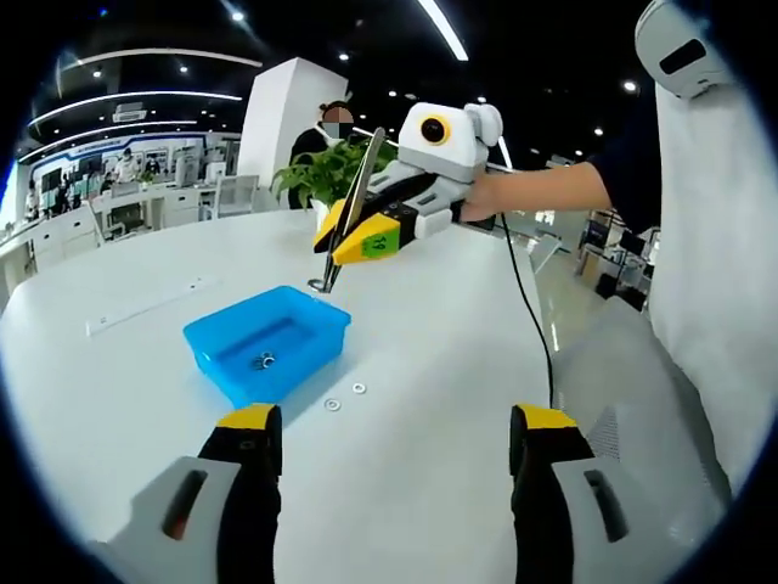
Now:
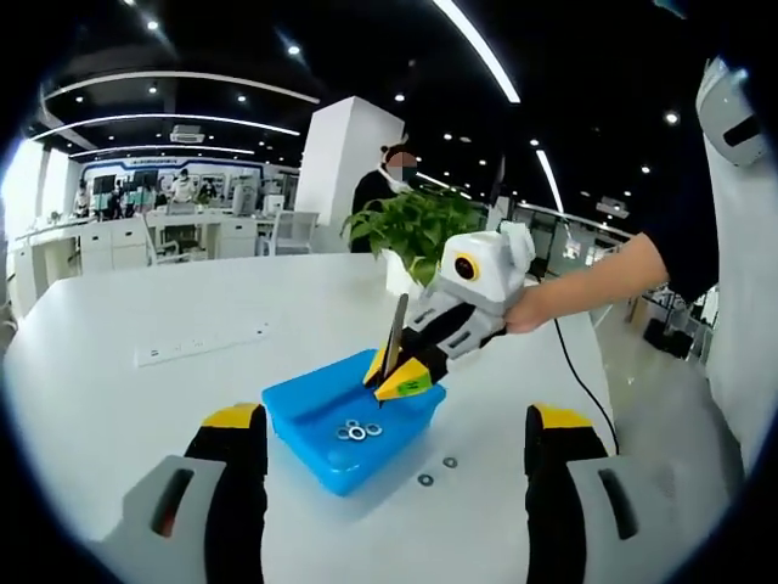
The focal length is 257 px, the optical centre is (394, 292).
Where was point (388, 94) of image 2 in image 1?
[332, 54]
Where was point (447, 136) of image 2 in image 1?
[392, 93]
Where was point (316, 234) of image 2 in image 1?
[257, 196]
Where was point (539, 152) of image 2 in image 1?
hidden
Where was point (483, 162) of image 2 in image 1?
hidden
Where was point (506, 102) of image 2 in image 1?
[453, 59]
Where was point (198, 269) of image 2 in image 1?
[143, 240]
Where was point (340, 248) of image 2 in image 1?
[279, 207]
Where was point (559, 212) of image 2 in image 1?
[508, 168]
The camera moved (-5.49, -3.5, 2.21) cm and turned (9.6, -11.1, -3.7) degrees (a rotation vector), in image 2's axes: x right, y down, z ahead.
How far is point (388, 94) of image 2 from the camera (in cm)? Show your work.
In image 1: (332, 54)
Lens distortion: too large to triangulate
Depth by eye ≈ 279.6 cm
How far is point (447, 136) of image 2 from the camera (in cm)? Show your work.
In image 1: (392, 93)
Lens distortion: too large to triangulate
Depth by eye ≈ 375.7 cm
